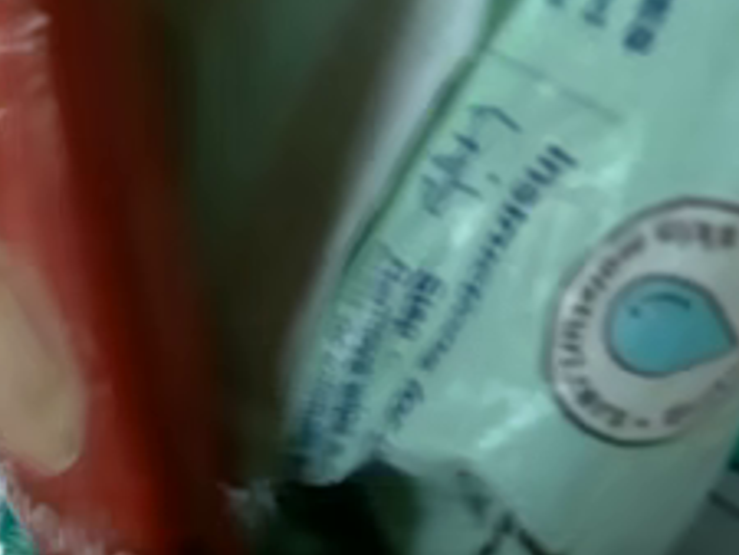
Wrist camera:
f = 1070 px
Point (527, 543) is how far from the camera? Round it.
0.07 metres.
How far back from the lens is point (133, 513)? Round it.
0.07 metres.
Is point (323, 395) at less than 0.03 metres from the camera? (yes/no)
No.
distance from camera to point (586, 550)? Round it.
0.07 metres.
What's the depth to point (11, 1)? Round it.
0.06 metres.
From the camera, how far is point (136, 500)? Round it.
0.07 metres.
